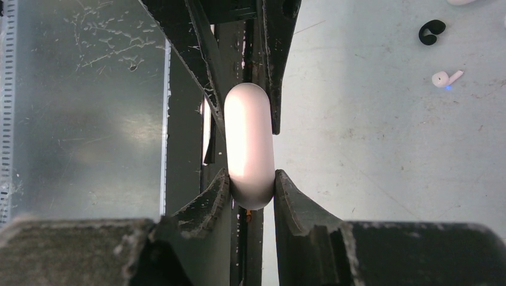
**In the camera's view, which direction should the gripper travel to get farther from the stray white earbud seen at x=441, y=80, left or right?**
left

**Rotate the picture 90 degrees anticlockwise: which edge, bottom or top, is the black curled ear hook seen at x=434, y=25 now closer to?**
top

**The stray white earbud seen at x=441, y=80 sits toward which compass direction, west or east, if this photo was taken with the camera level and looking north?**
east

